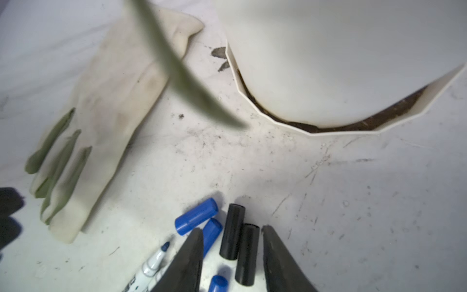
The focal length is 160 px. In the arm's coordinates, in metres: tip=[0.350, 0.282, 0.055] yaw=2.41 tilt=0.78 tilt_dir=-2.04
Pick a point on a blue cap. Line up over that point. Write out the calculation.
Blue cap: pixel (206, 209)
Where the gripper would land: (238, 225)
Offset right in the picture ~ -0.024 m
Offset up in the picture ~ 0.011 m
Picture right, in the arm's axes = (cos(yaw), sin(yaw)) = (cos(2.41), sin(2.41)) = (-0.744, 0.668)
Picture up, in the arm's axes = (-sin(yaw), cos(yaw)) = (-0.668, -0.744)
Move = offset right * picture right + offset up * picture up = -0.024 * (-0.744, 0.668) + 0.011 * (-0.668, -0.744) = (0.011, -0.024) m
Target = tip + move = (0.350, 0.282) + (0.011, -0.024) = (0.361, 0.258) m
Length of the move = sqrt(0.011**2 + (-0.024)**2) = 0.026 m
Lined up before moving (within 0.02 m)? 0.026 >= 0.02, so no
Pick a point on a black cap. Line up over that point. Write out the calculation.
Black cap: pixel (236, 214)
Where the gripper would land: (238, 225)
Offset right in the picture ~ -0.001 m
Offset up in the picture ~ 0.007 m
Picture right, in the arm's axes = (cos(yaw), sin(yaw)) = (cos(2.41), sin(2.41)) = (-0.744, 0.668)
Picture up, in the arm's axes = (-sin(yaw), cos(yaw)) = (-0.668, -0.744)
Move = offset right * picture right + offset up * picture up = -0.001 * (-0.744, 0.668) + 0.007 * (-0.668, -0.744) = (-0.004, -0.006) m
Target = tip + move = (0.350, 0.282) + (-0.004, -0.006) = (0.346, 0.276) m
Length of the move = sqrt((-0.004)**2 + (-0.006)**2) = 0.007 m
Lined up before moving (within 0.02 m)? 0.007 < 0.02, so yes
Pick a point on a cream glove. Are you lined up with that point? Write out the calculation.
Cream glove: pixel (75, 159)
Where the gripper would land: (238, 225)
Offset right in the picture ~ -0.167 m
Offset up in the picture ~ 0.053 m
Picture right, in the arm's axes = (cos(yaw), sin(yaw)) = (cos(2.41), sin(2.41)) = (-0.744, 0.668)
Picture up, in the arm's axes = (-sin(yaw), cos(yaw)) = (-0.668, -0.744)
Move = offset right * picture right + offset up * picture up = -0.167 * (-0.744, 0.668) + 0.053 * (-0.668, -0.744) = (0.089, -0.151) m
Target = tip + move = (0.350, 0.282) + (0.089, -0.151) = (0.439, 0.131) m
Length of the move = sqrt(0.089**2 + (-0.151)**2) = 0.175 m
Lined up (within 0.02 m)? 0.175 >= 0.02, so no
